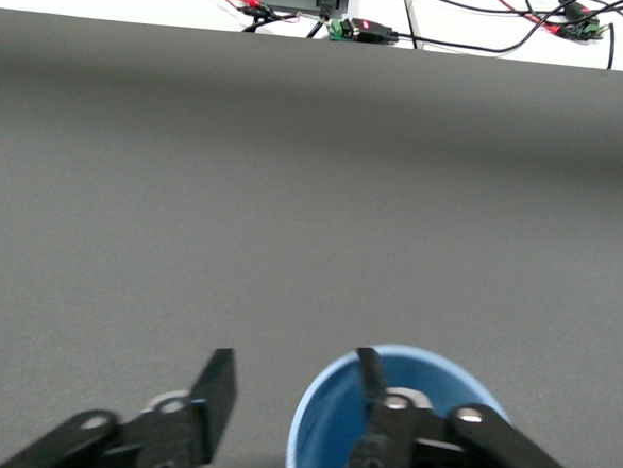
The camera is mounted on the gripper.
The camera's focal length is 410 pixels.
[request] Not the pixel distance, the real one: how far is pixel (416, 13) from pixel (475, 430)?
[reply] Between pixel (416, 13) and pixel (475, 430), the distance is 59.8 cm.
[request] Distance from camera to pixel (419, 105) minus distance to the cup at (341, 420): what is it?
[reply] From the viewpoint, pixel (419, 105) is farther than the cup at (341, 420) by approximately 26.8 cm.
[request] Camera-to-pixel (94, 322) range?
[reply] In this image, the depth of pixel (94, 322) is roughly 26.8 cm.
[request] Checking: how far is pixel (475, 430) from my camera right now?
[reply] Pixel (475, 430) is at a depth of 10.2 cm.
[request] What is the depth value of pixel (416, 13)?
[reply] Along the camera's viewing axis, pixel (416, 13) is 56.9 cm out.
